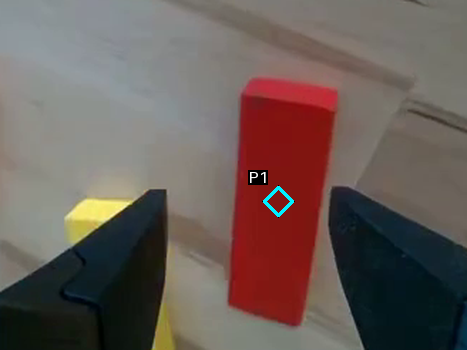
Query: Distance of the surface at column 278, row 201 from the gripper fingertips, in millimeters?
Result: Roughly 29 mm
